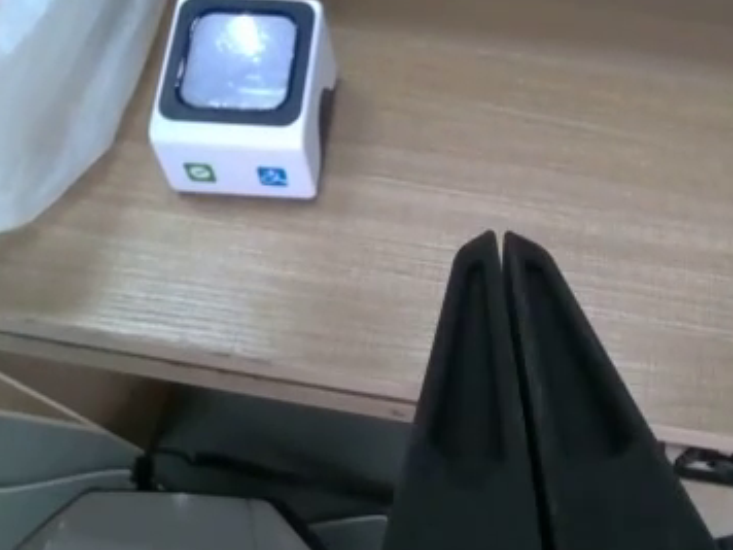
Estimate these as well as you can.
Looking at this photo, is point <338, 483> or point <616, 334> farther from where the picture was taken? I'd go with point <338, 483>.
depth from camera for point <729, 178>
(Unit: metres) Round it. Depth: 0.42 m.
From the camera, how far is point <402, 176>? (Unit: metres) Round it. Its depth is about 0.43 m.
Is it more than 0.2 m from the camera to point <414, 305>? Yes
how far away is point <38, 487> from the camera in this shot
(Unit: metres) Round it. The camera is 1.11 m from point <38, 487>.
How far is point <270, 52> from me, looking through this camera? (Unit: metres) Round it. I'd say 0.41 m.
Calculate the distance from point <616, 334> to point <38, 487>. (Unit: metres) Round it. About 1.03 m apart.
